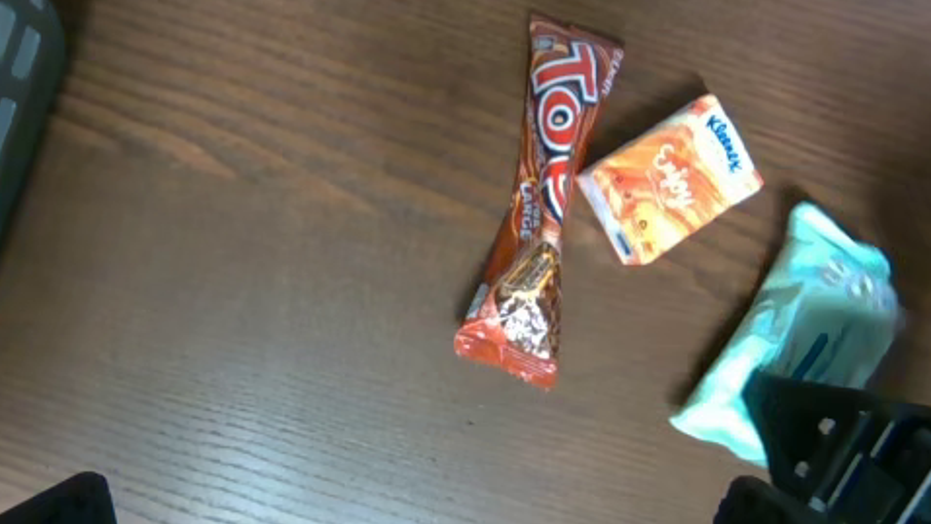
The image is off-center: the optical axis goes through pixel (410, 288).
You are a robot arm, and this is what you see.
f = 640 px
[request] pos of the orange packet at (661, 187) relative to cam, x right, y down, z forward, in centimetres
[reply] (11.7, -4.7, 29.7)
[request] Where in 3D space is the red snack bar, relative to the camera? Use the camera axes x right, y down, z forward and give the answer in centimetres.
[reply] (4.6, 2.1, 30.0)
